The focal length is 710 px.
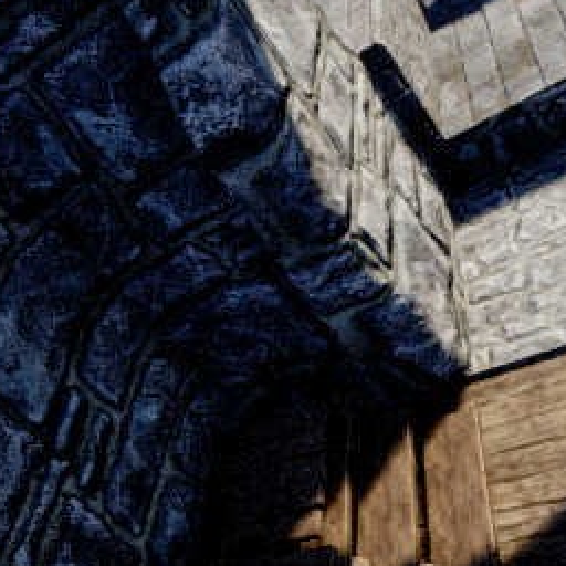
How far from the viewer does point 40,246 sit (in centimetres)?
406

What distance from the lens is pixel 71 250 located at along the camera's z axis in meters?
4.21

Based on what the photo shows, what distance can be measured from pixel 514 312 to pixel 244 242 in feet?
6.41

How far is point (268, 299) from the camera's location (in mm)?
4579

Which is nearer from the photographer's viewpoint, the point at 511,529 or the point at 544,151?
the point at 511,529

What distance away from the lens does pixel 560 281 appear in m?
5.04

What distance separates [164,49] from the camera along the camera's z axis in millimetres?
3375

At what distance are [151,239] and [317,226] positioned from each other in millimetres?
1078

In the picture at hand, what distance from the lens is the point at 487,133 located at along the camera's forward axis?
6.02m

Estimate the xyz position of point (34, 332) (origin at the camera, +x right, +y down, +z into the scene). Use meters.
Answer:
(-1.42, 0.29, 3.81)

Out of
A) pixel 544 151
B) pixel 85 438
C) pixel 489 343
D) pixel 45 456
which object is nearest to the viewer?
pixel 45 456

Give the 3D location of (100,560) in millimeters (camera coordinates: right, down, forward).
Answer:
(-982, 1491, 3571)

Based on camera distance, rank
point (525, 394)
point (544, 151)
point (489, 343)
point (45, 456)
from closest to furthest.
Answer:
point (45, 456)
point (525, 394)
point (489, 343)
point (544, 151)

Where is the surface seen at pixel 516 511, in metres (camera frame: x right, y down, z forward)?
(1.21, 1.25, 4.04)

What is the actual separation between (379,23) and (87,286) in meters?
3.16

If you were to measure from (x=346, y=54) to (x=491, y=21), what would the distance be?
2316 mm

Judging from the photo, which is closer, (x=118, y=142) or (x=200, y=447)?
(x=118, y=142)

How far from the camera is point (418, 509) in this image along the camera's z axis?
437cm

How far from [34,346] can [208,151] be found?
144cm

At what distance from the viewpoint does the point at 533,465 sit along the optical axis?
13.7ft

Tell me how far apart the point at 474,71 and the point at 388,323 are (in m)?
3.17

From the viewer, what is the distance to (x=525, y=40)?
21.2ft

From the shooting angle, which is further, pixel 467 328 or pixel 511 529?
pixel 467 328
